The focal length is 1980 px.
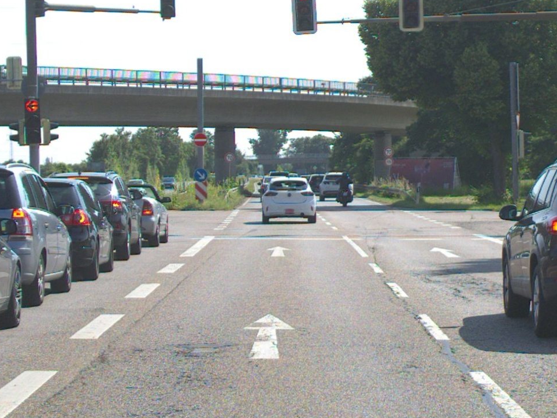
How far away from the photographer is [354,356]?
16.4m

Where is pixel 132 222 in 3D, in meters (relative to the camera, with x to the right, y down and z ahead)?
(-2.52, 0.24, 34.16)

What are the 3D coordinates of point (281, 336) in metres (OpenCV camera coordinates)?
(0.03, 1.17, 18.27)

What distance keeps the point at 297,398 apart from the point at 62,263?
10.2 m

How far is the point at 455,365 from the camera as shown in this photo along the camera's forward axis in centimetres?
1545

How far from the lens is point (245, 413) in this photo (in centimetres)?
1241

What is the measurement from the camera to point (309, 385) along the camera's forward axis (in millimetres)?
13995

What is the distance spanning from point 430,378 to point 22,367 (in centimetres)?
313

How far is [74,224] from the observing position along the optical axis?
23.9 m

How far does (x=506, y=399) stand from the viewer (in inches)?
515

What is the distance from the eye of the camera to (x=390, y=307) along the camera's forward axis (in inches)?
859

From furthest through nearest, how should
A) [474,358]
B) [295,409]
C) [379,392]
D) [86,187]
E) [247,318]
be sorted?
[86,187]
[247,318]
[474,358]
[379,392]
[295,409]

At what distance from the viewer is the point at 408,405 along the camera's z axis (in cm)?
1286

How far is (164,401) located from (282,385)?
1.18 m

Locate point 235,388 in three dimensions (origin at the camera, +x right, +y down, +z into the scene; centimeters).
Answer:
(-30, 125, 1388)

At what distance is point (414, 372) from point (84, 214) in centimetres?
1337

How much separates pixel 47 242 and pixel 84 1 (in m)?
28.2

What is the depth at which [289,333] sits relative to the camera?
60.7ft

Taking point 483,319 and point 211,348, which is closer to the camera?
point 211,348

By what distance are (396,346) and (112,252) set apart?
11524mm

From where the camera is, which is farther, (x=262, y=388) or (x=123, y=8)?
(x=123, y=8)

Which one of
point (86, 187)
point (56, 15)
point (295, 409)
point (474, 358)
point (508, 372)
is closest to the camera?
point (295, 409)

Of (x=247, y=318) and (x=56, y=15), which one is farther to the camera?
(x=56, y=15)
